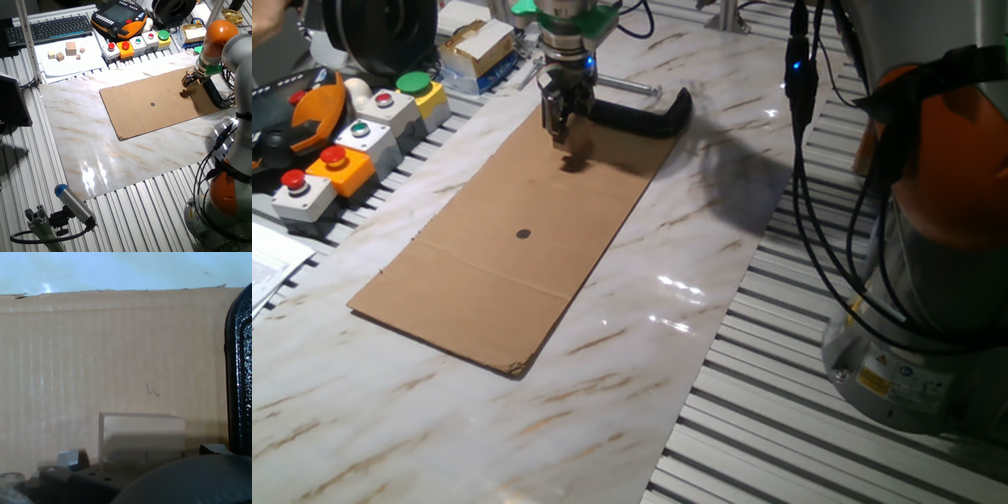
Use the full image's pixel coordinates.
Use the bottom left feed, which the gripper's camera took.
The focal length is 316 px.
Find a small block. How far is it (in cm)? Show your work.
Pixel: (142, 437)
Opposite edges: (99, 440), (185, 443)
Apparent size = √((185 - 99)² + (443 - 440)²) = 86 px
Physical size ≈ 5.8 cm
Distance from the camera = focal length × physical size / apparent size = 316 × 5.8 / 86 = 21.3 cm
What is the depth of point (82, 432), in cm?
24.5
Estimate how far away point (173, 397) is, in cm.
24.7
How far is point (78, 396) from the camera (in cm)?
24.7
